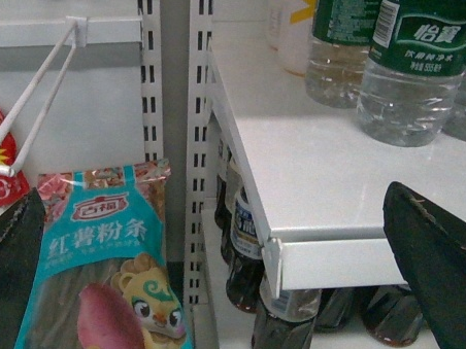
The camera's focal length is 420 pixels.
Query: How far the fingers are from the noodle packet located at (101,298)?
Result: 381 mm
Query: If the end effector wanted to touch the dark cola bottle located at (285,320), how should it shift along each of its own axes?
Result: Right by 102 mm, then down by 310 mm, then forward by 173 mm
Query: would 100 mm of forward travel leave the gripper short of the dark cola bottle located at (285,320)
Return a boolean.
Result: True
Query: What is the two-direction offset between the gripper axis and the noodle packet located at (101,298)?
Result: Left by 83 mm, then down by 312 mm
